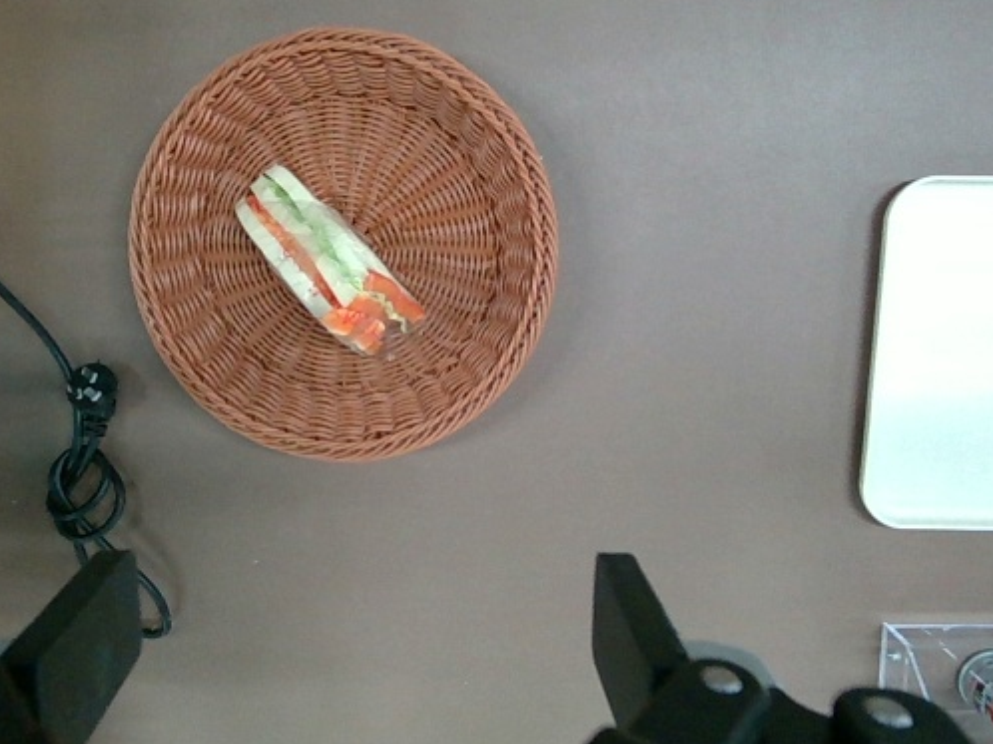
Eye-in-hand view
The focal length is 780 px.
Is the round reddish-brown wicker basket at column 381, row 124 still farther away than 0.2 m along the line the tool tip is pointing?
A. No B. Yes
B
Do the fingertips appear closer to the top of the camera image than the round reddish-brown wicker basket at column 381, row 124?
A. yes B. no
B
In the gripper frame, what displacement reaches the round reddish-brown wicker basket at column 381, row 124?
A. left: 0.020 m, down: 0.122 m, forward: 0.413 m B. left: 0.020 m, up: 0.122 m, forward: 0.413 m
B
